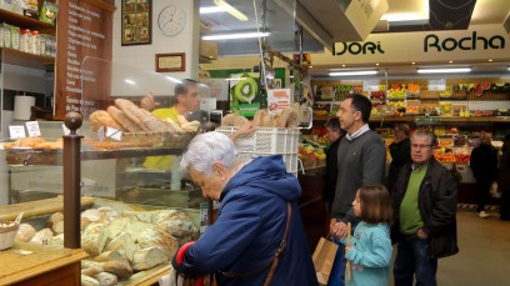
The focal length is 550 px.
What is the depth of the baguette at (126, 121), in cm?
357.1
